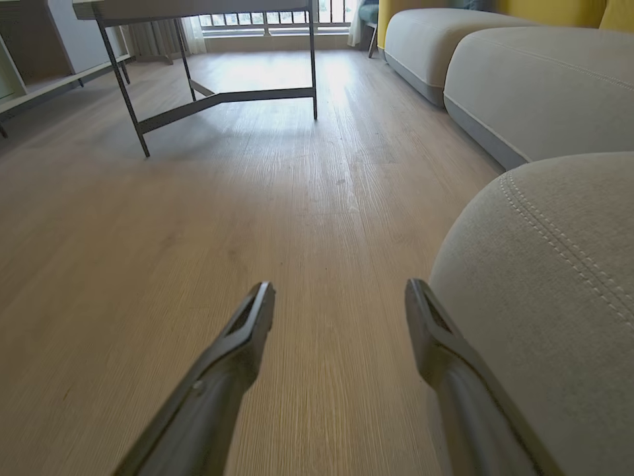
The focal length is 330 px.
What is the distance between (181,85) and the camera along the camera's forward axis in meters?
1.98

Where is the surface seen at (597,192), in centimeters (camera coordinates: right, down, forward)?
(18.3, -3.0, 19.9)

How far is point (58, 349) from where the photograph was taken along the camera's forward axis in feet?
1.82

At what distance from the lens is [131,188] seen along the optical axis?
997 millimetres

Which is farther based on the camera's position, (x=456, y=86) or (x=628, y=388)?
(x=456, y=86)

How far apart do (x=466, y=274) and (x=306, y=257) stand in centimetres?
45.6

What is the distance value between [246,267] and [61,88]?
7.468 feet

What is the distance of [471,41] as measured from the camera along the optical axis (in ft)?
3.43

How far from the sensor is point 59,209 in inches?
36.24

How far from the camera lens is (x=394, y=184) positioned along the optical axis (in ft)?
3.00

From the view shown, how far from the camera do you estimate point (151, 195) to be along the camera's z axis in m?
0.96

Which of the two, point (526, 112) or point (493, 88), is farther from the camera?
point (493, 88)

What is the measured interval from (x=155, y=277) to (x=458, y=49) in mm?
1202

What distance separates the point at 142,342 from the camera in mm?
554

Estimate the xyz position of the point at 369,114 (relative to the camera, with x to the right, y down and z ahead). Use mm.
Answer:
(231, -541, 1412)

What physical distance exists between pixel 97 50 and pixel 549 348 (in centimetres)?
226.4

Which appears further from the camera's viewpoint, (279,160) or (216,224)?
(279,160)

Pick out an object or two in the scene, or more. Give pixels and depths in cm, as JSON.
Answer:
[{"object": "seat", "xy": [607, 298], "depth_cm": 15.2}]
